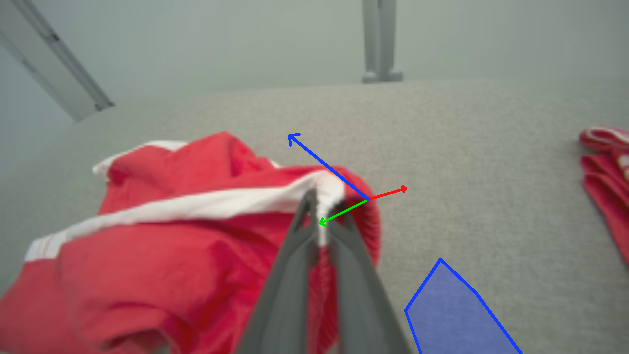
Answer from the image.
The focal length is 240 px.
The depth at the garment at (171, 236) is 12.7 centimetres.
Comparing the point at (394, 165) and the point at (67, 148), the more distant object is the point at (67, 148).
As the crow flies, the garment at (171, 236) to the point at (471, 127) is 24.9 centimetres.
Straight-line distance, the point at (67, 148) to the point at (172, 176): 32.1 centimetres.
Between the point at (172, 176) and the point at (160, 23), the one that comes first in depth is the point at (172, 176).
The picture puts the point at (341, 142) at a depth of 23.3 centimetres.
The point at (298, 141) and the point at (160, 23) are 66.7 centimetres apart.
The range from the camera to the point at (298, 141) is 24.8 centimetres.
